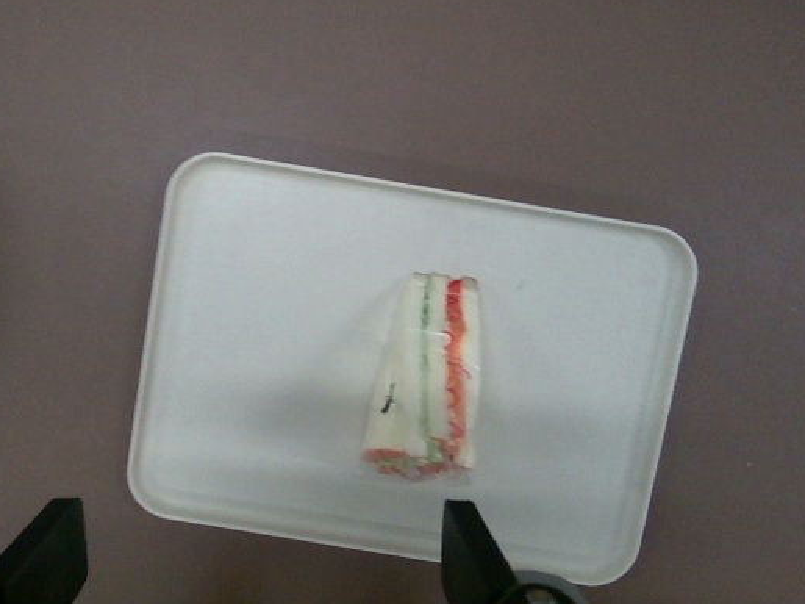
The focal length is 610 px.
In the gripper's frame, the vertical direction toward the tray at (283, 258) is up.
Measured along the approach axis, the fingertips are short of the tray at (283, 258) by 279 millimetres.
